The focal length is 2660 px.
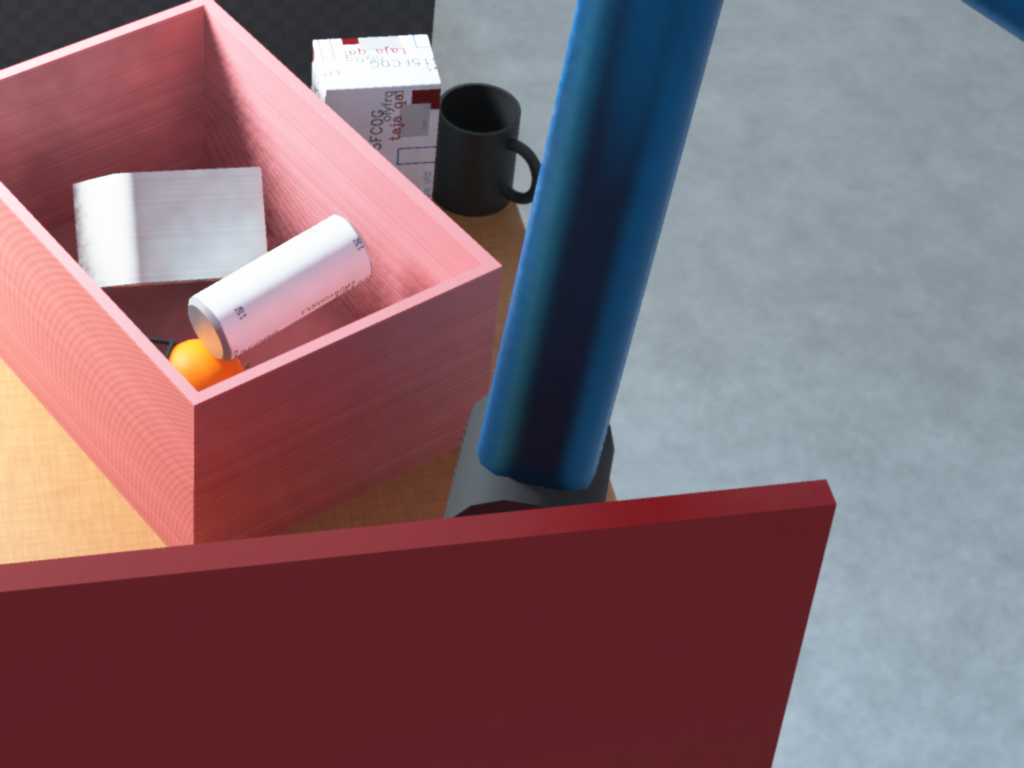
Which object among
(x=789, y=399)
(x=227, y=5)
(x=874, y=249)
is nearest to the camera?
(x=227, y=5)

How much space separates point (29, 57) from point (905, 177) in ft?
5.236

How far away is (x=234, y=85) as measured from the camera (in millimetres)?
2099

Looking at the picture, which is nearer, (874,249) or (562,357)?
(562,357)

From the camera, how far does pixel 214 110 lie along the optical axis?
214.4 centimetres

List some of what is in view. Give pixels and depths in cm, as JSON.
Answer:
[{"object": "mug", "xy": [479, 151], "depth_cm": 214.4}, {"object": "can", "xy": [280, 287], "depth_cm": 192.0}]

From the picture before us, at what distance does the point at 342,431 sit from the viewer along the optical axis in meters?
1.893

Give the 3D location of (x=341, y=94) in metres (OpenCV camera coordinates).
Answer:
(-0.132, -0.223, 2.052)

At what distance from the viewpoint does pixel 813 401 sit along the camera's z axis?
3366 mm

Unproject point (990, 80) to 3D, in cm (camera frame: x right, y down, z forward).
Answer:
(70.0, -44.4, 389.0)

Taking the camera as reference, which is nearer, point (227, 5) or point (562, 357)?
point (562, 357)

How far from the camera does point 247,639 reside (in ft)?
4.906

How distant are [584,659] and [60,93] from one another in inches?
28.50

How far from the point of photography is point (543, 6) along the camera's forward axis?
3.927 m

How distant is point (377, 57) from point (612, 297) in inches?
20.77

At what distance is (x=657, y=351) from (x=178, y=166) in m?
1.318

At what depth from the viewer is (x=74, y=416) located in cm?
194.9

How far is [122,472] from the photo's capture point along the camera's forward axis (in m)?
1.916
